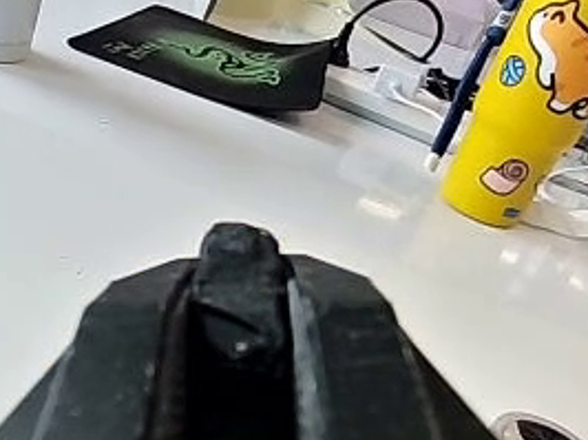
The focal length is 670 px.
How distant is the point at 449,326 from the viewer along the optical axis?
15.05 inches

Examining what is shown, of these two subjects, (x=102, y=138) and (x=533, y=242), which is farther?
(x=533, y=242)

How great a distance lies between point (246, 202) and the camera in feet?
1.403

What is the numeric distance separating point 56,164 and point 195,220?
0.294 feet

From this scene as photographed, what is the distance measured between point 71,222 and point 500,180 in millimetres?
333

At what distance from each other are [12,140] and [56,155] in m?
0.028

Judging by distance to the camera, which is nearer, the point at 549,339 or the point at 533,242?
the point at 549,339

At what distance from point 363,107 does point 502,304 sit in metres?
0.320

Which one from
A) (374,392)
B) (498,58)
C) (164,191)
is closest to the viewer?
(374,392)

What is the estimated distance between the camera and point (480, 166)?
0.530 m

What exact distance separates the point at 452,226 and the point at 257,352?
0.452 m

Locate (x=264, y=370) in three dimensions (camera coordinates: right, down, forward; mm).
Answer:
(-4, 18, 78)

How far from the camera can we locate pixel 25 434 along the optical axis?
0.061 metres

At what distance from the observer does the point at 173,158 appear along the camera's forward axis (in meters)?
0.448

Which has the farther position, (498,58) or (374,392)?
(498,58)

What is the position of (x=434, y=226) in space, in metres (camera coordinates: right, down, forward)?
(0.102, 0.005, 0.501)

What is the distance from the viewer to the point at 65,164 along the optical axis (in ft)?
1.278

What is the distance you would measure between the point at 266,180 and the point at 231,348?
39.5cm

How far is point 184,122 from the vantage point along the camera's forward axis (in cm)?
51.4

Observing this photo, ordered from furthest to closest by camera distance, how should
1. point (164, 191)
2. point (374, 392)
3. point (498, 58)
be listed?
point (498, 58)
point (164, 191)
point (374, 392)

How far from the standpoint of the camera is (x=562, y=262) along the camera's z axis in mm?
521

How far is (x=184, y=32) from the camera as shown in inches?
29.74

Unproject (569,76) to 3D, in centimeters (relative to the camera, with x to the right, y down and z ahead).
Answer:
(18.9, -9.9, 48.7)
